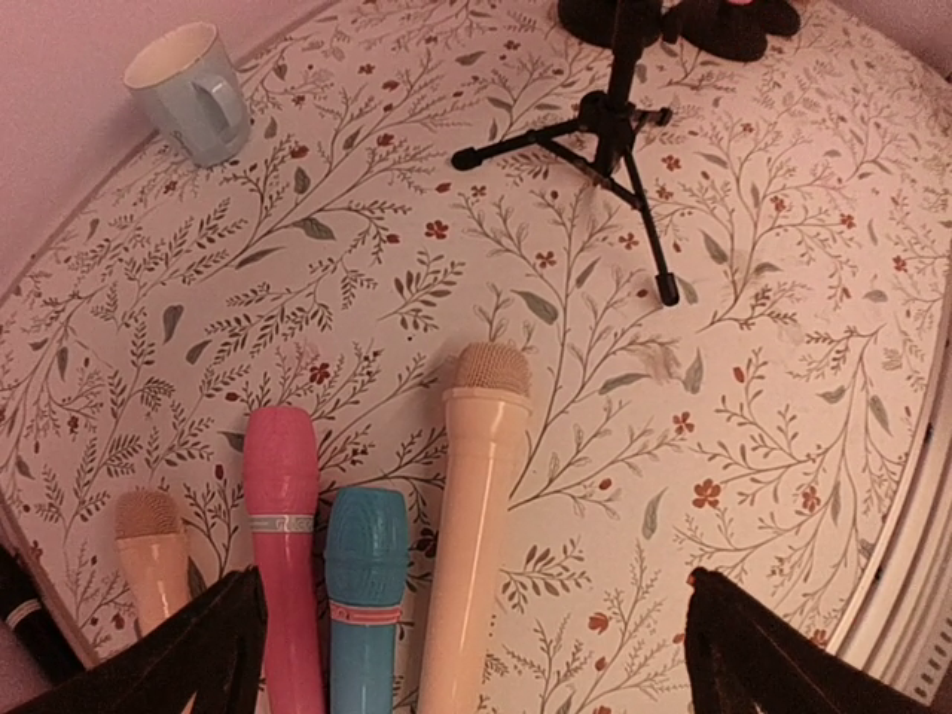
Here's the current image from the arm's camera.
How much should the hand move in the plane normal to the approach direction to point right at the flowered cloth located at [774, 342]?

20.7 cm to the right / 4.0 cm down

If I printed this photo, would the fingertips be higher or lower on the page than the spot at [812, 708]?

higher

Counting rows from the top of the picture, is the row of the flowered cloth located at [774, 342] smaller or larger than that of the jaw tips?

smaller

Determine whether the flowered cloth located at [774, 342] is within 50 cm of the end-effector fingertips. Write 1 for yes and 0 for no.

1

